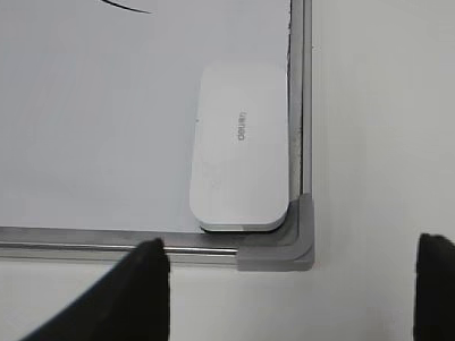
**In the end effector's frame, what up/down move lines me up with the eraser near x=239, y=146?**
0.078 m down

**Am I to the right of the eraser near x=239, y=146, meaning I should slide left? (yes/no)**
yes

